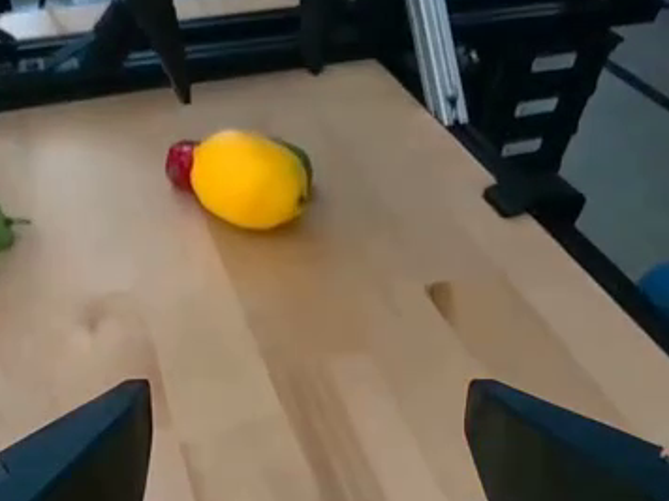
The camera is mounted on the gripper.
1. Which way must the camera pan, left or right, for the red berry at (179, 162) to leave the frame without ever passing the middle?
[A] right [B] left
[A] right
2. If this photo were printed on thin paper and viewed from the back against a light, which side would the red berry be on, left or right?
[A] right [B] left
[A] right
